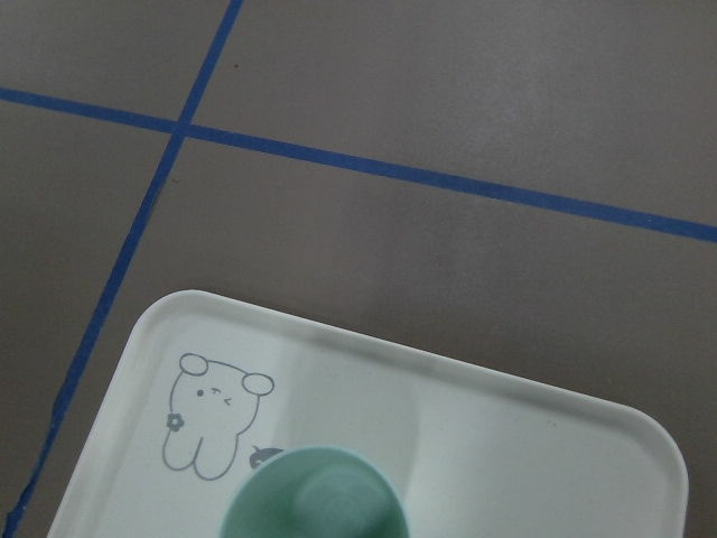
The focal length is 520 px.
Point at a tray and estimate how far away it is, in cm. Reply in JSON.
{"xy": [504, 426], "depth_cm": 30.8}
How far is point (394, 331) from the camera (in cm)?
32.6
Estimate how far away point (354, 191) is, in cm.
34.6
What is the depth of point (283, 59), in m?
0.365
